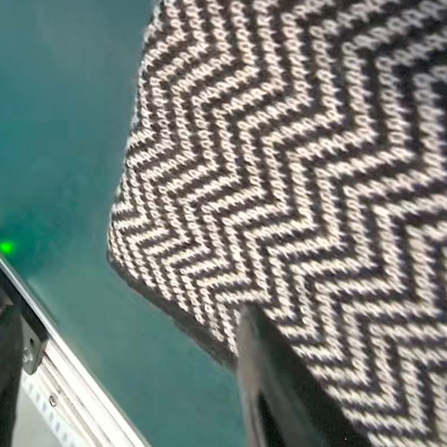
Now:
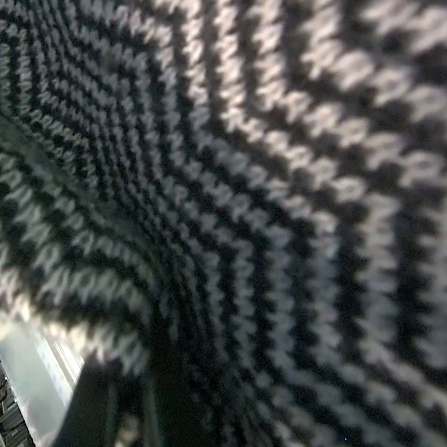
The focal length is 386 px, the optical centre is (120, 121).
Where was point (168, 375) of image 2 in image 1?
moved
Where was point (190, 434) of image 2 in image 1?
moved
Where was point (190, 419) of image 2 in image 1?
moved
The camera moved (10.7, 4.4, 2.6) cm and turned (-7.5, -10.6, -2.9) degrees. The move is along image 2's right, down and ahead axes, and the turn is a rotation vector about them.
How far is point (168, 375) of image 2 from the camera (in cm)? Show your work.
Match in image 1: it moved, so can't triangulate
Estimated depth ≈ 7.5 cm
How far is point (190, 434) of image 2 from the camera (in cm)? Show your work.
Match in image 1: it moved, so can't triangulate
Estimated depth ≈ 6.5 cm
